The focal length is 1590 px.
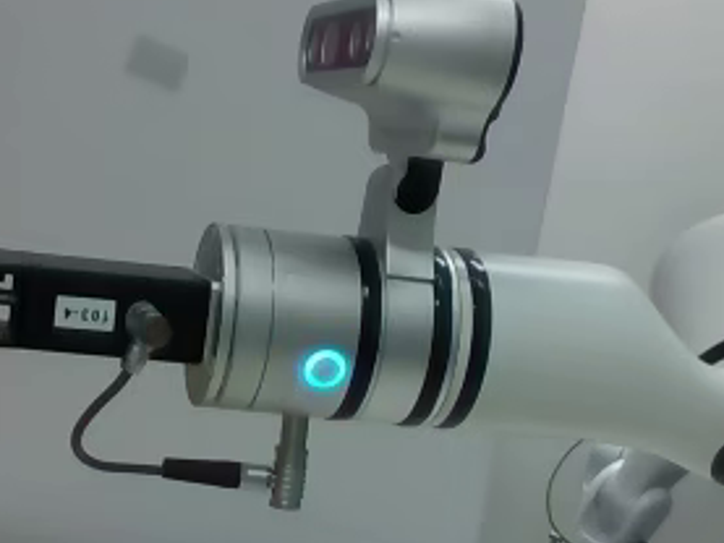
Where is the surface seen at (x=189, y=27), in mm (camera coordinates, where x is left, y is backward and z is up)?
(87, -807, 122)

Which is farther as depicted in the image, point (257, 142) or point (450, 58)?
point (257, 142)

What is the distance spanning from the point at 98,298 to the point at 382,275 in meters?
0.097

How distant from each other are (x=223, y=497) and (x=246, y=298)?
31.8cm

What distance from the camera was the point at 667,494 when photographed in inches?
73.73

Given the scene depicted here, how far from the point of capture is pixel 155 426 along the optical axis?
0.822 m

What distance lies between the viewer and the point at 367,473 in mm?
817

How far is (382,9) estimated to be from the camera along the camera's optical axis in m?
0.512

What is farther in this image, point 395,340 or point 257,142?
point 257,142

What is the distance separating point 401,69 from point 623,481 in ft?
4.683

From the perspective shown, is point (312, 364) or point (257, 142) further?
point (257, 142)

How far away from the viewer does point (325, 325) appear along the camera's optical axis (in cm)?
53.2

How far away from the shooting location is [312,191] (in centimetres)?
80.8

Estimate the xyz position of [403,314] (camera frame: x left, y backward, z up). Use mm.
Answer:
(-14, -540, -15)

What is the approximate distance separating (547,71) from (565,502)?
129.1cm

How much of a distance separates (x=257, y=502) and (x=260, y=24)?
243mm

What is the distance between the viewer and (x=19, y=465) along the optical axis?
82.8 cm

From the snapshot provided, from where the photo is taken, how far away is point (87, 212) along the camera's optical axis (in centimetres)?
81.7

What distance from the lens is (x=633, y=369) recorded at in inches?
22.33

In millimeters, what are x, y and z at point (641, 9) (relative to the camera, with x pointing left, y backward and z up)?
(-410, -2501, 388)

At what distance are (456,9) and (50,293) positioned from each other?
15.7 centimetres
